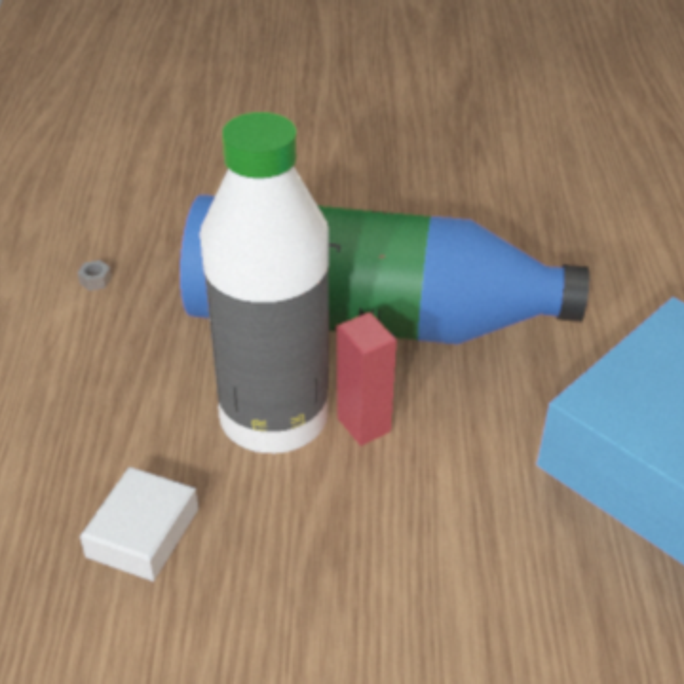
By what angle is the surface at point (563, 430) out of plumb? approximately 0°
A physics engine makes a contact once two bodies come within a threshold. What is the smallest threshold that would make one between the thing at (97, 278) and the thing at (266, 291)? approximately 11 cm
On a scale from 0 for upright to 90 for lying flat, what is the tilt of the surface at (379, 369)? approximately 0°
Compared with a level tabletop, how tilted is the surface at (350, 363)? approximately 90°
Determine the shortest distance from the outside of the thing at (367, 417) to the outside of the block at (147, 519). approximately 9 cm
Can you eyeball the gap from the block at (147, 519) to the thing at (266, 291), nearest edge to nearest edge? approximately 4 cm
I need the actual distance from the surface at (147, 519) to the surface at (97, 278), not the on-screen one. approximately 19 cm
